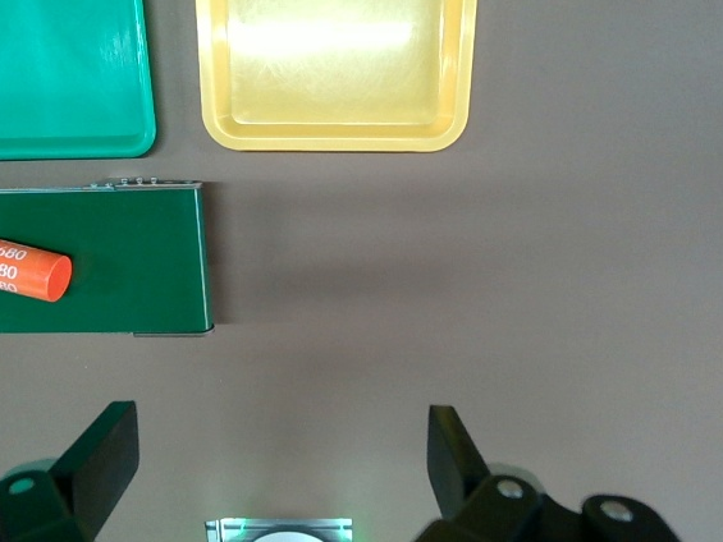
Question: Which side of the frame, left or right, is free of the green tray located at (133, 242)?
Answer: Right

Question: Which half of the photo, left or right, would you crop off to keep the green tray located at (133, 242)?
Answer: Right

